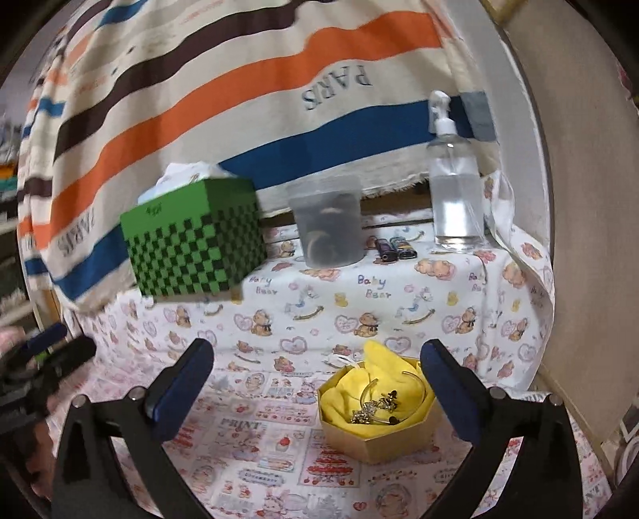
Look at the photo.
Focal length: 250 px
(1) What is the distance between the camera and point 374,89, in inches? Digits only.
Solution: 9.9
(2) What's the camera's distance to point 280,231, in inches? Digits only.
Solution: 15.0
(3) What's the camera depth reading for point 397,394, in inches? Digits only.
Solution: 8.7
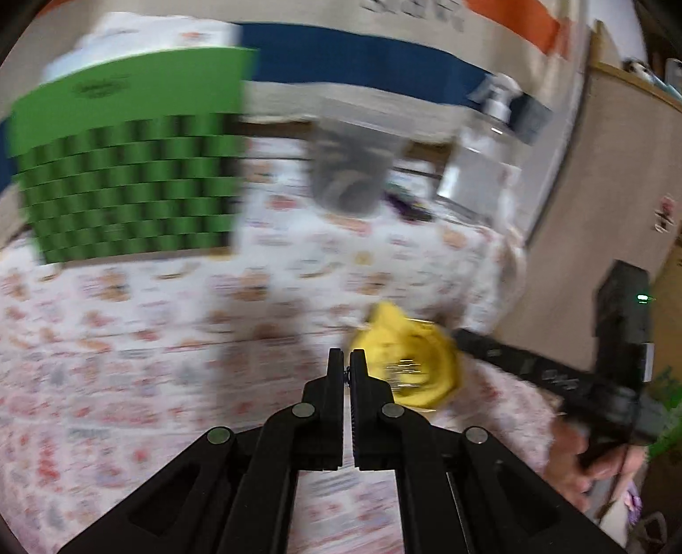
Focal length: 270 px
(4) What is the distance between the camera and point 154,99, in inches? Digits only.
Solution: 3.8
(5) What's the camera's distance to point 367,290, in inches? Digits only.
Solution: 12.0
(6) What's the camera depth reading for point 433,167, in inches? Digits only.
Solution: 14.4
